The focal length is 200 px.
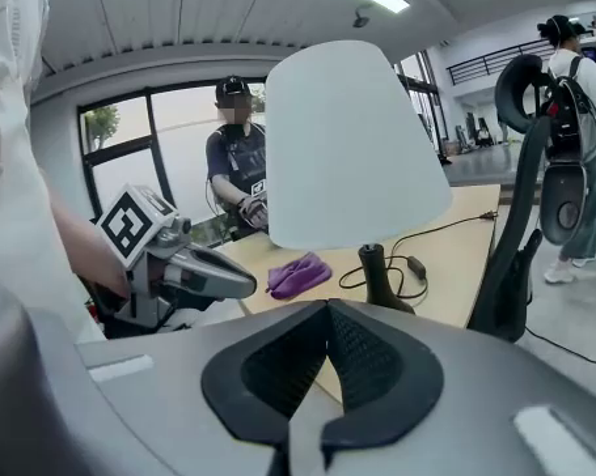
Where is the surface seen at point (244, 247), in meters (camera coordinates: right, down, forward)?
(-0.237, 0.046, 0.880)

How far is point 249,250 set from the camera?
82.6 cm

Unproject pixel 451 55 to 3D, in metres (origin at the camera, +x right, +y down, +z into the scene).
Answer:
(4.553, -5.461, 3.292)

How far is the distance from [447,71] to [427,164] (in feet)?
24.623

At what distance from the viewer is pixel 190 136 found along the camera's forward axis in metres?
2.183

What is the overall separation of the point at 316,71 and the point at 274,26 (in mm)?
2877

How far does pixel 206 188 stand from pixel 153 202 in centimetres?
246.0

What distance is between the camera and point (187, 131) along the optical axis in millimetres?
2153

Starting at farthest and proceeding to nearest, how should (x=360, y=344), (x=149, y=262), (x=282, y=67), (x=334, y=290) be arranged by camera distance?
(x=334, y=290)
(x=149, y=262)
(x=282, y=67)
(x=360, y=344)

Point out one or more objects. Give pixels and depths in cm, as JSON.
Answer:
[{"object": "lamp", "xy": [351, 148], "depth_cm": 12.8}, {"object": "cloth", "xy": [298, 273], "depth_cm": 44.4}]

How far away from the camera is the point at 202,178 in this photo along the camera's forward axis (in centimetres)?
234.9

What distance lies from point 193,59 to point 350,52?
2.780 m

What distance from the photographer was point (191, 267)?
0.692 feet

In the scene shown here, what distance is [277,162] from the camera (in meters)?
0.166

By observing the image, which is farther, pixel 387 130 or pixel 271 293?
pixel 271 293

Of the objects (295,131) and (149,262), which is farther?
(149,262)

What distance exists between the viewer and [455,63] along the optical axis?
3.340m

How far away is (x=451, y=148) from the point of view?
4.483 metres
